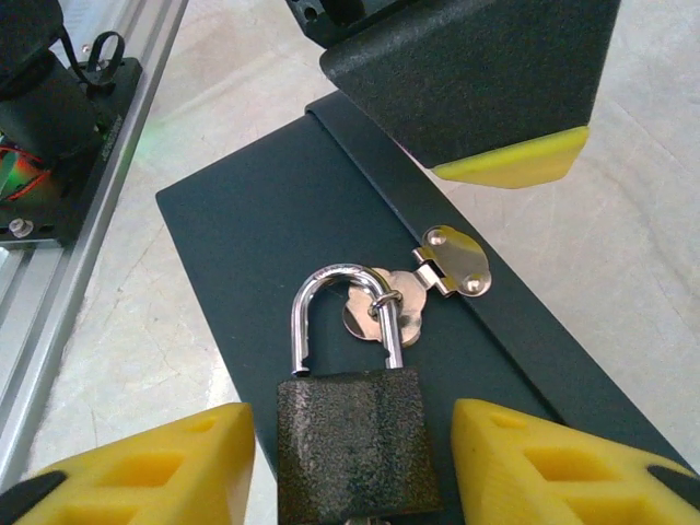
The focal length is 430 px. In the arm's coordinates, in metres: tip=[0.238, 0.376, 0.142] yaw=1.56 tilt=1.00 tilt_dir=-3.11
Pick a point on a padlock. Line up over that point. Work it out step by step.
Padlock: pixel (350, 432)
Spot straight below the gripper: (351, 425)
Error right in the image: about 0.000 m
Error up in the image: about -0.003 m
Image right, in the arm's axes = (cos(yaw), sin(yaw)) = (cos(1.56), sin(1.56)) = (0.011, 1.000)
Image up, in the arm's axes = (-sin(yaw), cos(yaw)) = (-1.000, 0.011)
Move = error right * image right + error up * image up = 0.000 * (0.011, 1.000) + (-0.003) * (-1.000, 0.011) = (0.003, 0.000) m
Target = tip + move = (0.238, 0.376) + (0.003, 0.000) = (0.241, 0.376) m
Length of the move = sqrt(0.003^2 + 0.000^2) = 0.003 m
Lined up before moving (within 0.02 m)? 0.003 < 0.02, so yes
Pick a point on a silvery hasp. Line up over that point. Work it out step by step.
Silvery hasp: pixel (457, 260)
Spot straight below the gripper: (351, 425)
Error right in the image: about 0.028 m
Error up in the image: about 0.040 m
Image right, in the arm's axes = (cos(yaw), sin(yaw)) = (cos(1.56), sin(1.56)) = (0.011, 1.000)
Image up, in the arm's axes = (-sin(yaw), cos(yaw)) = (-1.000, 0.011)
Move = error right * image right + error up * image up = 0.028 * (0.011, 1.000) + 0.040 * (-1.000, 0.011) = (-0.040, 0.028) m
Target = tip + move = (0.238, 0.376) + (-0.040, 0.028) = (0.198, 0.404) m
Length of the move = sqrt((-0.040)^2 + 0.028^2) = 0.049 m
Lined up before moving (within 0.02 m)? 0.049 >= 0.02, so no
